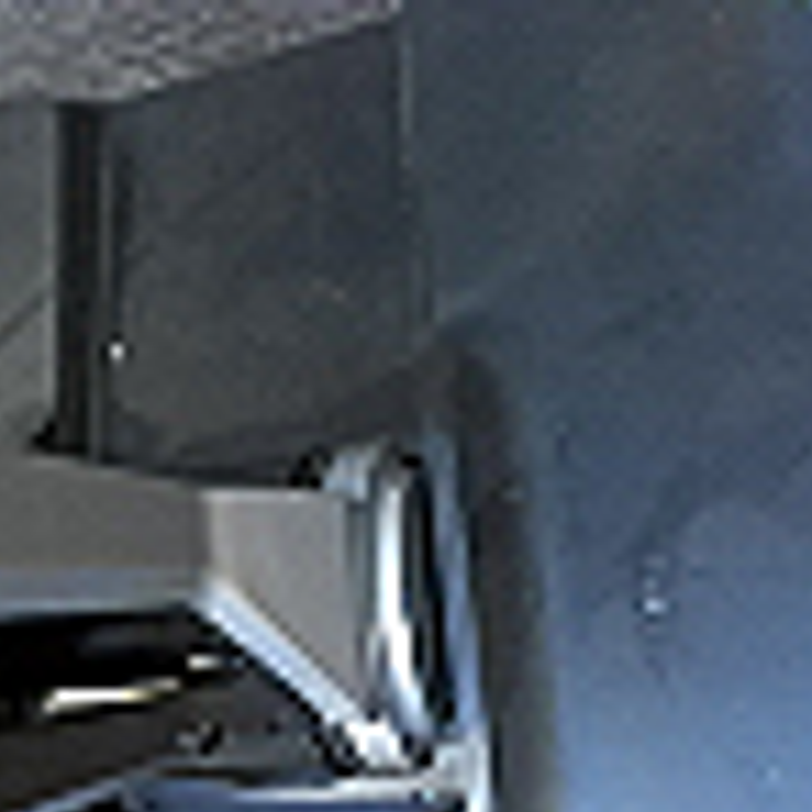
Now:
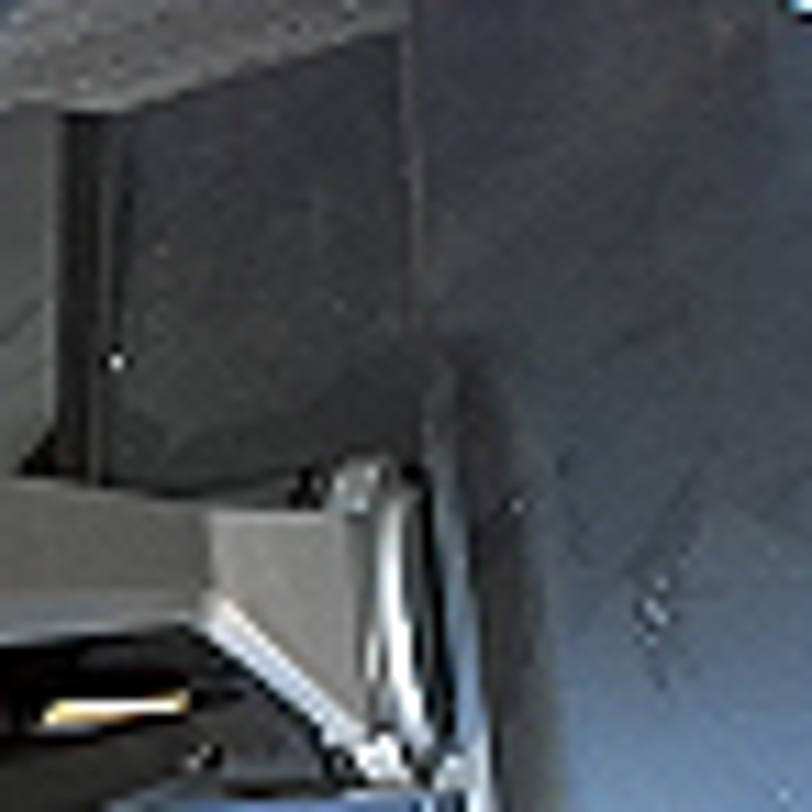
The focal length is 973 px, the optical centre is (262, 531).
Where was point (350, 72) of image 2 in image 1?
[349, 63]
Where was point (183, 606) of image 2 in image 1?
[180, 584]
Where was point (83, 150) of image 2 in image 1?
[82, 139]
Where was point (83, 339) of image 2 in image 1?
[83, 328]
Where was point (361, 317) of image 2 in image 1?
[360, 306]
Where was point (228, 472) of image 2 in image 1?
[225, 461]
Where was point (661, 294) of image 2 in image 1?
[659, 283]
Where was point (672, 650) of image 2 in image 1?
[671, 637]
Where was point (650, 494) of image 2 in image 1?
[648, 482]
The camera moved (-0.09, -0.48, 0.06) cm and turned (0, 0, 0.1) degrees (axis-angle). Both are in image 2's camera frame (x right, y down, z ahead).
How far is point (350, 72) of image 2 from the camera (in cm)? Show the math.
Match in image 1: (349, 63)
Lens distortion: small
Corrected for the turn = (349, 63) rotated by (0, 0, -0.1) degrees = (348, 63)
Parallax in y = 63 − 72 = -9 px, too small to triangulate
Depth ≈ 51.6 cm
